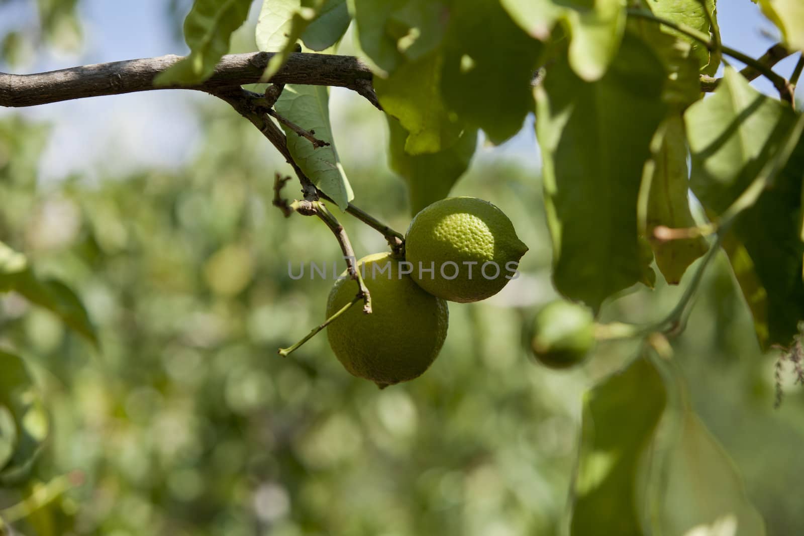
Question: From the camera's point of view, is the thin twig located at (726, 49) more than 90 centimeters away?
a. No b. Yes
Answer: a.

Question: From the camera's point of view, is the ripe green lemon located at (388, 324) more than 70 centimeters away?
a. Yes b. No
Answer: b.

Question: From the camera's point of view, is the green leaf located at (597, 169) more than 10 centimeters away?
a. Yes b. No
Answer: a.

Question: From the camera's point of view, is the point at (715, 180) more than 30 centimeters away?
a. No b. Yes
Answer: b.

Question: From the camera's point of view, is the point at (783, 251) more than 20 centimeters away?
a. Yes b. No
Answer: a.

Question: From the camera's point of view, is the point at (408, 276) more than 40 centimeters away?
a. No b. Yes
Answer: b.

